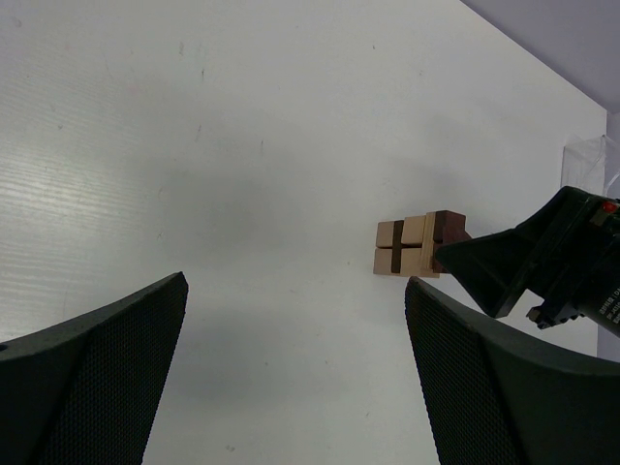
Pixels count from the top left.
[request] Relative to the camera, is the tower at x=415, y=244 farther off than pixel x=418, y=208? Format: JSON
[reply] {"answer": false}
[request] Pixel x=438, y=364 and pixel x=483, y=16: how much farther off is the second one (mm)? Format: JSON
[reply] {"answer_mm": 472}
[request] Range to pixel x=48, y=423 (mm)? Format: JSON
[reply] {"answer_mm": 72}
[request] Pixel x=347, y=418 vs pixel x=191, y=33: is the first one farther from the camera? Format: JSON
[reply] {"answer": true}
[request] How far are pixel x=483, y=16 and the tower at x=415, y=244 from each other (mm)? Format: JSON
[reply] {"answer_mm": 422}
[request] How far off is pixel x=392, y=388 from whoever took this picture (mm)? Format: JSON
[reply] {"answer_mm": 461}
